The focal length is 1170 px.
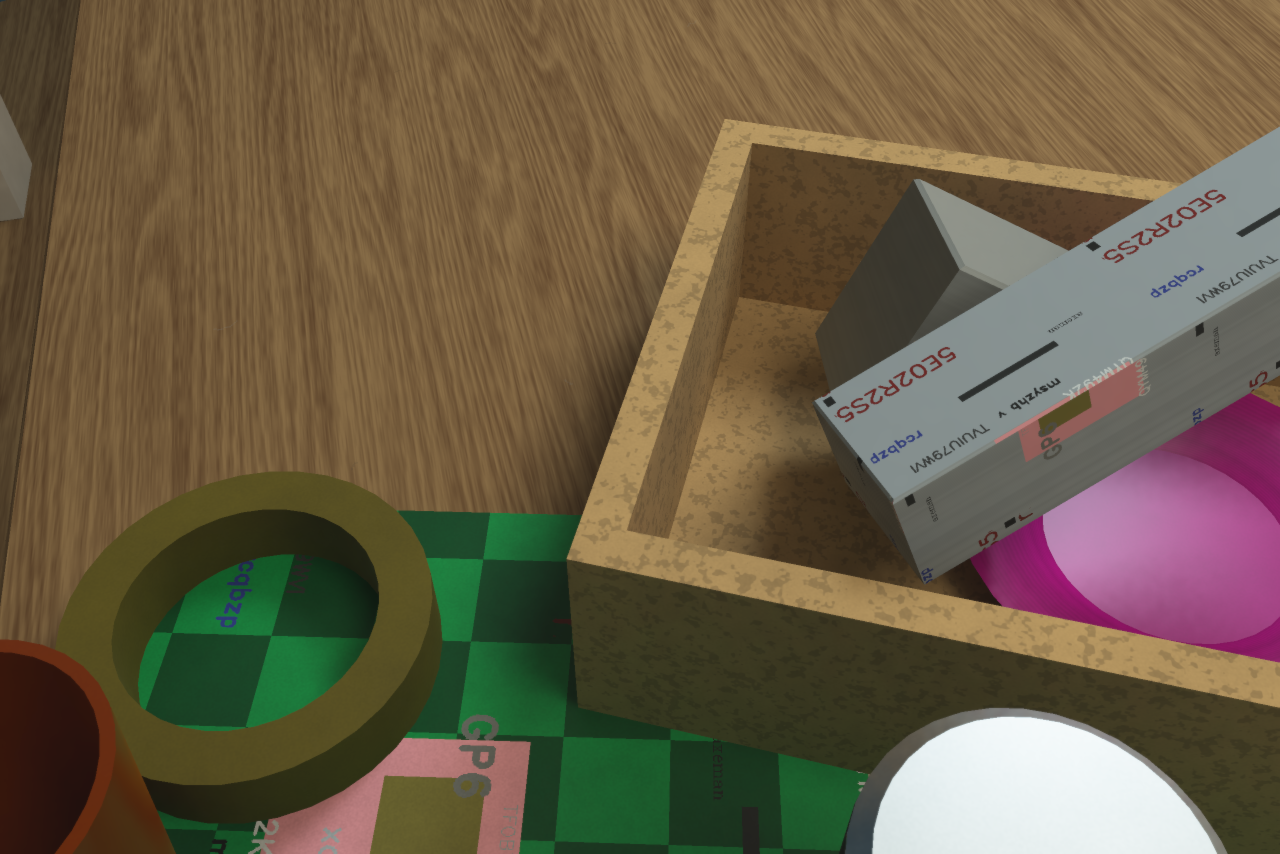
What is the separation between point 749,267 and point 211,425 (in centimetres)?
20.9

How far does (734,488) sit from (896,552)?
2.28 inches

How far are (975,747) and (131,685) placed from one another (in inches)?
9.86

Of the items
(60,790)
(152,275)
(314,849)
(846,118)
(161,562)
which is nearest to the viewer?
(60,790)

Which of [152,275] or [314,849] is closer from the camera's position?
[314,849]

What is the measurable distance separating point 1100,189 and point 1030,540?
12.1cm

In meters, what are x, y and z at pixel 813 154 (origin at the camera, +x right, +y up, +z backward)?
(0.061, 0.095, -0.410)

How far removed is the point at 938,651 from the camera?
0.926 feet

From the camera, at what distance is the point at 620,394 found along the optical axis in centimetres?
43.8

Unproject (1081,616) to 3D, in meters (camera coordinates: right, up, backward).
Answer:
(0.133, -0.057, -0.354)

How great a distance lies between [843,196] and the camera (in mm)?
420

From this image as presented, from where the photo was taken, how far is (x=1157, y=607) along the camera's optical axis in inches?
14.32

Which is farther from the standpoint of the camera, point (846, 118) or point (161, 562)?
point (846, 118)

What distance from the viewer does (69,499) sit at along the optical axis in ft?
1.327

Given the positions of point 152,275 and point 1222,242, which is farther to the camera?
point 152,275

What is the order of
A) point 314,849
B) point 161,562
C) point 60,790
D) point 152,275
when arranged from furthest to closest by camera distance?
point 152,275 → point 161,562 → point 314,849 → point 60,790

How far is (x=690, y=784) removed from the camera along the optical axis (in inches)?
13.08

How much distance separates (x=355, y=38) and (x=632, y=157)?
7.02 inches

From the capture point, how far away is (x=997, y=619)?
11.06 inches

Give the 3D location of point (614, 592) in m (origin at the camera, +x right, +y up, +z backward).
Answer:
(-0.006, -0.042, -0.298)

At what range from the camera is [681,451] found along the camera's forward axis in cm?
37.8

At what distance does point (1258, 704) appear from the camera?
26.6 centimetres

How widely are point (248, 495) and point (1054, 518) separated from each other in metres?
0.261
